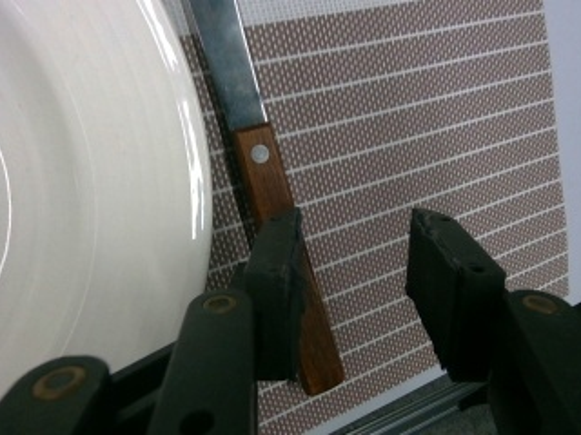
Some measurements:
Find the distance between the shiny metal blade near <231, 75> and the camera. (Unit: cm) 13.0
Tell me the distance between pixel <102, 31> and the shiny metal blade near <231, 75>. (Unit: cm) 4.5
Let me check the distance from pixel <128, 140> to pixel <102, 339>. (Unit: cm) 5.0
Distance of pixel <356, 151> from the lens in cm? 14.8
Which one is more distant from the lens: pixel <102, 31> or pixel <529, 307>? pixel <102, 31>
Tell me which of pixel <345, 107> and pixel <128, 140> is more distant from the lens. pixel <345, 107>
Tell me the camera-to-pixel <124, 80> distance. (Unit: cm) 9.5
